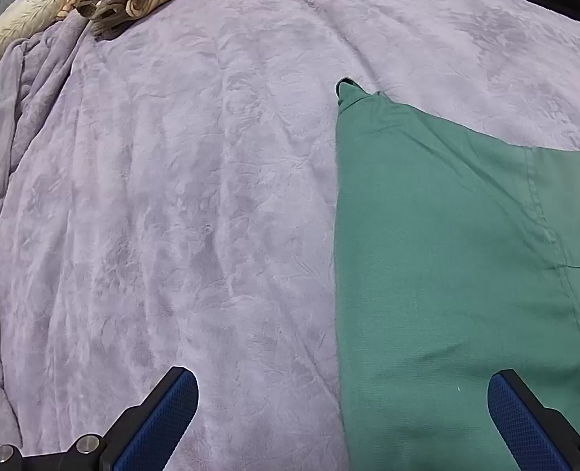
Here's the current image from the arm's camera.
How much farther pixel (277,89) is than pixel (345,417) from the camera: 0.198 m.
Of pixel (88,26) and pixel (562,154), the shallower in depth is pixel (562,154).
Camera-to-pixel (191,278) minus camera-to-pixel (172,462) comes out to 0.076 m.
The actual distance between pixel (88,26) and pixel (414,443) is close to 1.043 m.
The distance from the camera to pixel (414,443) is 0.191 m.
